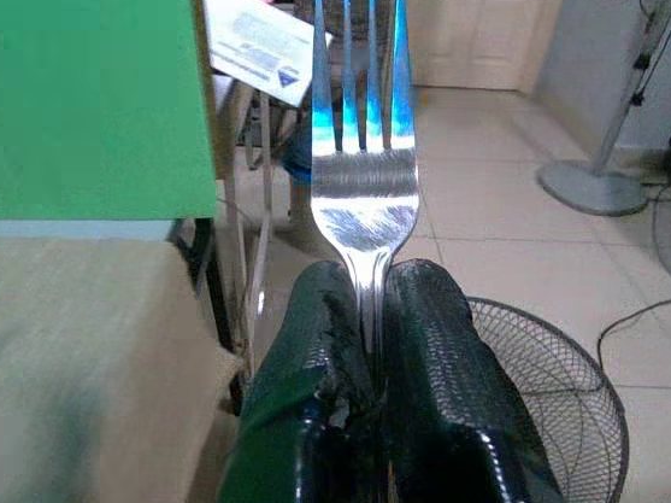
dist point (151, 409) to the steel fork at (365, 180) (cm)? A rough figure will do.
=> 24 centimetres
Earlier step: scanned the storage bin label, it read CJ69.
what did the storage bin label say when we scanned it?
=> CJ69
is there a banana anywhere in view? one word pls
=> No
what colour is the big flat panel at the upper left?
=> bright green
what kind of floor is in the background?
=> pale, glossy tiles
